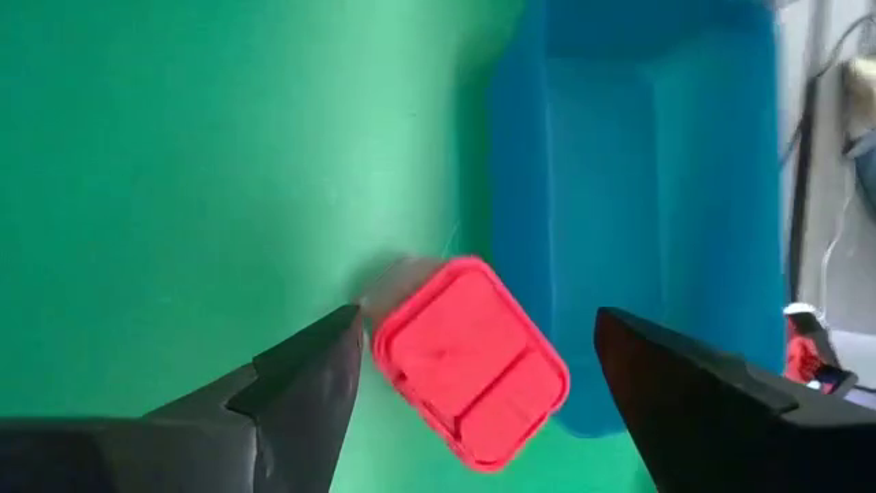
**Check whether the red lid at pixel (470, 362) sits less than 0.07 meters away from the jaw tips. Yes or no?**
yes

